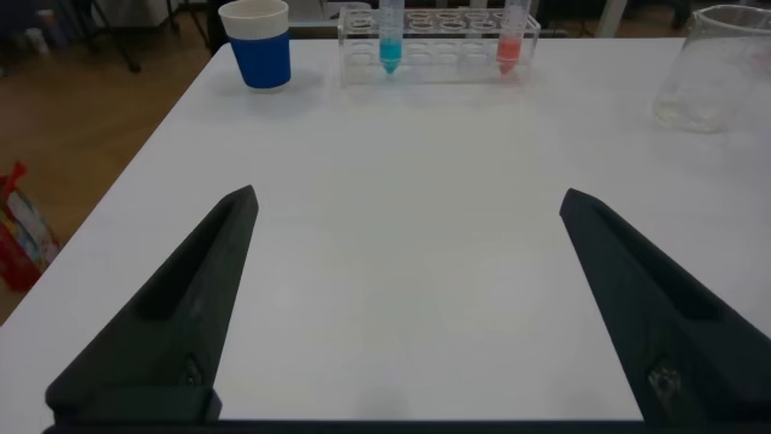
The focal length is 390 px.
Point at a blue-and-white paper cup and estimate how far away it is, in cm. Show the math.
Location: (263, 71)
Opposite edges: (231, 45), (288, 43)
Size in the image = sqrt((288 - 231)^2 + (45 - 43)^2) = 57 px
True size: about 6.3 cm
Distance = focal length * true size / size in the image = 390 * 6.3 / 57 = 43.1 cm
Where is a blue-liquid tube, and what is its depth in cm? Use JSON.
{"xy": [389, 40], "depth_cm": 46.6}
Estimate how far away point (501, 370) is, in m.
0.23
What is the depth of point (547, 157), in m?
0.38
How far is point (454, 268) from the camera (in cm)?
28.3
